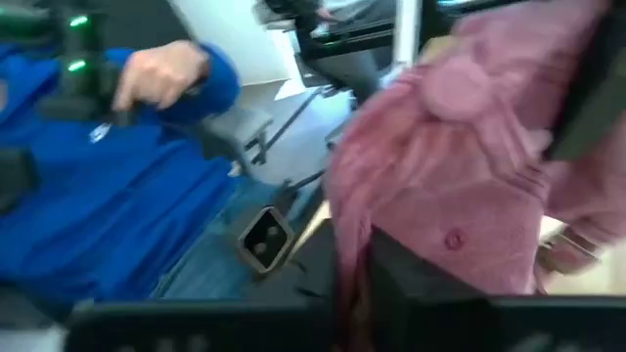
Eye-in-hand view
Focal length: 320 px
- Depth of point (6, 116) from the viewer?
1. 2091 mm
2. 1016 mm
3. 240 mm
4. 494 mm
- 4
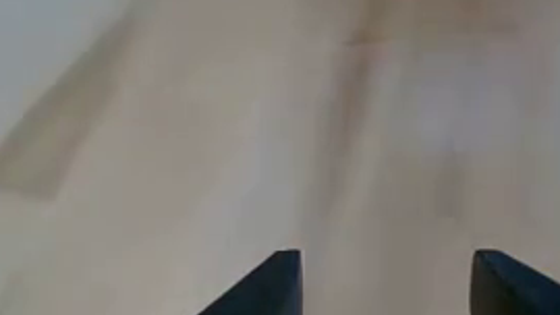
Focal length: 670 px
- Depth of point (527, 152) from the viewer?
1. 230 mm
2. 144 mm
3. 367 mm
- 1
